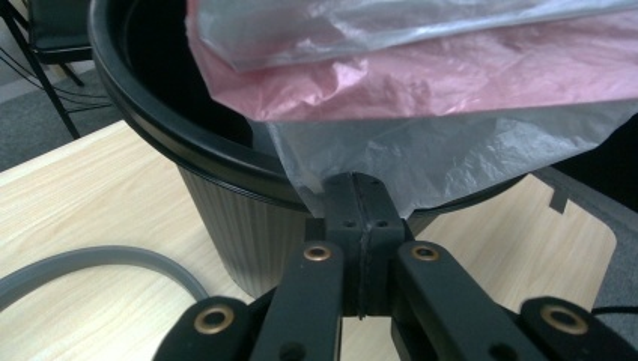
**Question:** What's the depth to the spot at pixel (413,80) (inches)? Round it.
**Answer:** 3

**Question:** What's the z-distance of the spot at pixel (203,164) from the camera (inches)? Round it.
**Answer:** 5

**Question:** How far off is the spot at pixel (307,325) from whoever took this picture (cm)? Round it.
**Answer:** 5

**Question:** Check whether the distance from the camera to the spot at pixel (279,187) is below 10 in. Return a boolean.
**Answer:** True

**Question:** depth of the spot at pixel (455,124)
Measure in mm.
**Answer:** 95

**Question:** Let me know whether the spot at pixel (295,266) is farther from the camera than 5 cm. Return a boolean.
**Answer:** True

